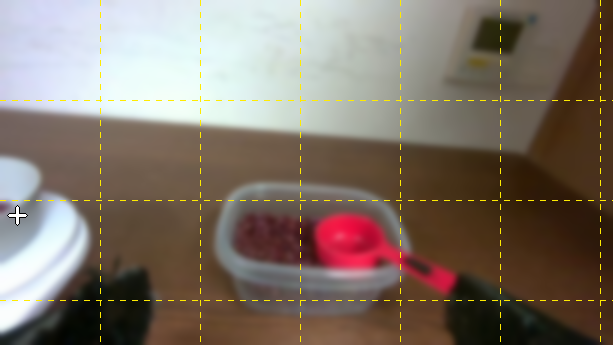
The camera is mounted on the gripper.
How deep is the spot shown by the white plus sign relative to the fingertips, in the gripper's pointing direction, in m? 0.123 m
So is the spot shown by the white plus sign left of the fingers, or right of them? Left
